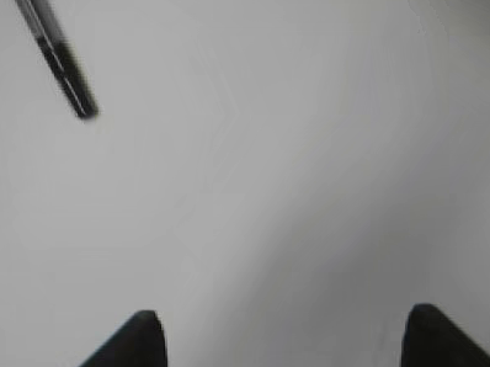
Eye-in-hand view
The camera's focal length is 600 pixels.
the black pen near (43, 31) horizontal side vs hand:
Left.
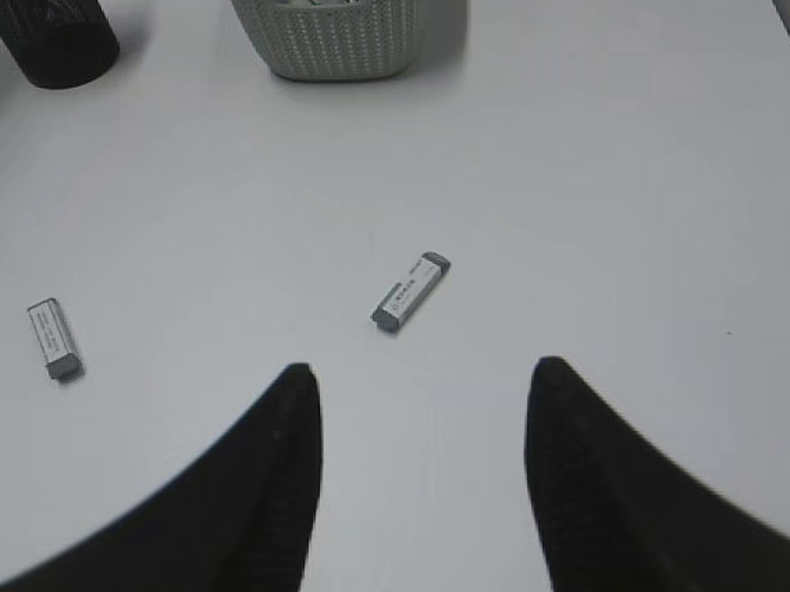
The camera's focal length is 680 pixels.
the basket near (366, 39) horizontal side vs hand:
Left.
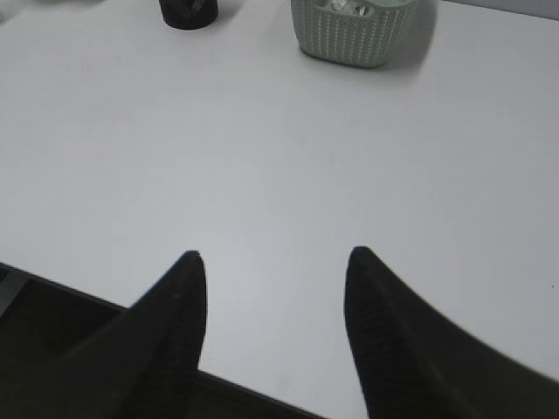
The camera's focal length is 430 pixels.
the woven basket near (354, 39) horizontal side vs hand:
Right.
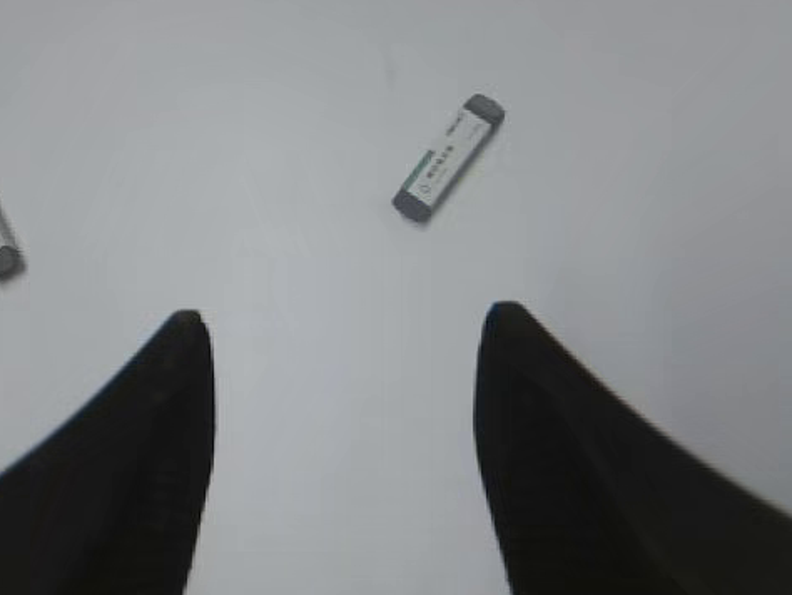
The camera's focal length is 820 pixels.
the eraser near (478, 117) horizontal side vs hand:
Right.
